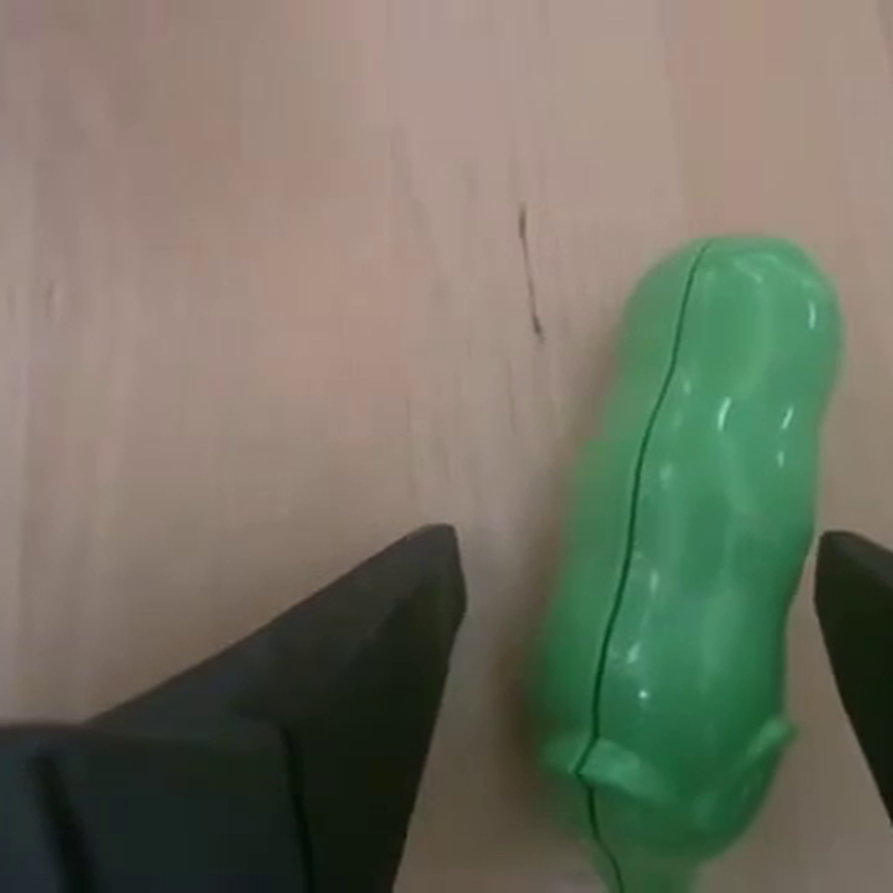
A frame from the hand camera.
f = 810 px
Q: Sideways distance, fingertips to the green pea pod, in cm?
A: 0.4 right
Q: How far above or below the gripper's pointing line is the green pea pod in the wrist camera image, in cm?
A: 1.4 up
